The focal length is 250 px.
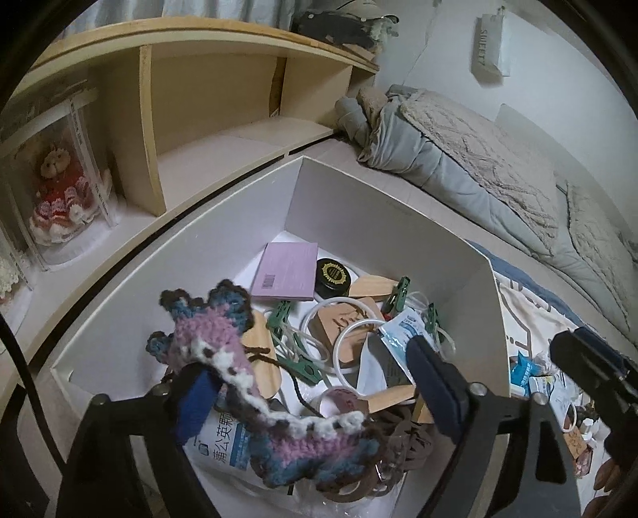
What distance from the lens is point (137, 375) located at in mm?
135

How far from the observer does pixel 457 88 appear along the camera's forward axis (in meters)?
0.670

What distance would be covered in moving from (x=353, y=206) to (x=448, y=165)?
474 millimetres

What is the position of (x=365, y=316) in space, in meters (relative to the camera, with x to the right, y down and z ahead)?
(0.051, 0.046, 0.254)

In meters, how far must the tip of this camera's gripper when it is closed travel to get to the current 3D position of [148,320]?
0.112

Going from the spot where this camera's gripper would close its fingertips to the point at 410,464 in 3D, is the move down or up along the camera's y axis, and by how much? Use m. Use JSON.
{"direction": "down", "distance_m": 0.115}

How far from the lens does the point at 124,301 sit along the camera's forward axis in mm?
105

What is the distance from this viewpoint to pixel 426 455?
0.469ft

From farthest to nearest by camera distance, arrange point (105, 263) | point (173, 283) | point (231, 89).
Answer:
point (231, 89), point (105, 263), point (173, 283)

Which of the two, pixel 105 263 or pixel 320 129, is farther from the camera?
pixel 320 129

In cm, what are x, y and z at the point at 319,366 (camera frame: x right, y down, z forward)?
(0.2, 8.6, 21.6)

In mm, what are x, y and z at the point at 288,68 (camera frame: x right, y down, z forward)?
(-100, -722, 636)

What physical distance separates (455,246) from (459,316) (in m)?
0.083

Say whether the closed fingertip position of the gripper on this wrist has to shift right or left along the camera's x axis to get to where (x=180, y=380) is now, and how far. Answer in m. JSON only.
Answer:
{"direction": "left", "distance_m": 0.049}

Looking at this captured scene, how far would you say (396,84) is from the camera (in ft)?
2.577

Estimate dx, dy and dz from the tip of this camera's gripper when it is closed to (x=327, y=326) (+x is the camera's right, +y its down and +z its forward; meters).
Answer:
(0.010, 0.016, 0.103)

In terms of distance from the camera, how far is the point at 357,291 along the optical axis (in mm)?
271

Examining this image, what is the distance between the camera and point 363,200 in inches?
10.55

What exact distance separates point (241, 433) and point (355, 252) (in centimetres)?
24.5

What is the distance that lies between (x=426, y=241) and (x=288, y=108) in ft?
2.553

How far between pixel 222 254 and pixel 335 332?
0.128 meters

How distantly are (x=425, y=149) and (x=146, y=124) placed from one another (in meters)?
0.627

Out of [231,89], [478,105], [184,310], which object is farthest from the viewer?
[478,105]

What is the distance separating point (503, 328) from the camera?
0.172 metres

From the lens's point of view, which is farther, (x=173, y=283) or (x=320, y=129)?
(x=320, y=129)

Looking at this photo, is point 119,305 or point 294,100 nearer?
point 119,305

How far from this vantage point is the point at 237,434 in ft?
0.478
